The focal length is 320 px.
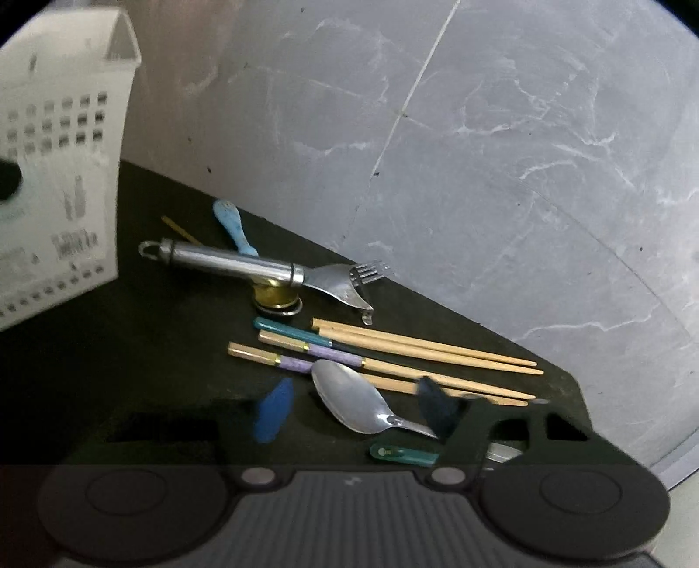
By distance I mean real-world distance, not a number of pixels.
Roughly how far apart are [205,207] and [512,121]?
0.291 meters

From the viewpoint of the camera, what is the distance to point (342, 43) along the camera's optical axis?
0.689 feet

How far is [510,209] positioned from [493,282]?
0.250 ft

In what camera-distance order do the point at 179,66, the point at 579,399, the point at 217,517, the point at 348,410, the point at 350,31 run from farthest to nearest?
the point at 579,399, the point at 179,66, the point at 350,31, the point at 348,410, the point at 217,517

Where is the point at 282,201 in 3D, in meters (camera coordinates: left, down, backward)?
(0.070, -0.089, -0.299)

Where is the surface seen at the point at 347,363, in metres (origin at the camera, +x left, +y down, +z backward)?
(0.005, 0.046, -0.216)

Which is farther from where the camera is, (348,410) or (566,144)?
(566,144)

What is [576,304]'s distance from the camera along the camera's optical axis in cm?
28.9

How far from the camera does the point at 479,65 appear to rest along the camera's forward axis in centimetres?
19.8

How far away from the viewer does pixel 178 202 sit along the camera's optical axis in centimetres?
27.8

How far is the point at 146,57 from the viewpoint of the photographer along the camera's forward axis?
22.6cm

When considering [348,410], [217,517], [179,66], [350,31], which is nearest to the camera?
[217,517]

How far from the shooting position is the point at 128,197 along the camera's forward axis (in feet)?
0.830

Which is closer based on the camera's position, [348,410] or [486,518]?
[486,518]

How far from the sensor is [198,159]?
0.288 m

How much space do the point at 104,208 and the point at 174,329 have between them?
89 mm

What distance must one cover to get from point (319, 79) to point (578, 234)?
272mm

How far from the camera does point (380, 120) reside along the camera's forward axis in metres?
0.242

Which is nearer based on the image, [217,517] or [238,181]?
[217,517]

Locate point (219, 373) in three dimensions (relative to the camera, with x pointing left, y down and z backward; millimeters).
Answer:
(77, 45, -170)

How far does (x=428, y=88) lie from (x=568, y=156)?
0.131 metres

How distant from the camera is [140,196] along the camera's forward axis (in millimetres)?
262

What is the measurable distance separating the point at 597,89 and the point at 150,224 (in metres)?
0.402
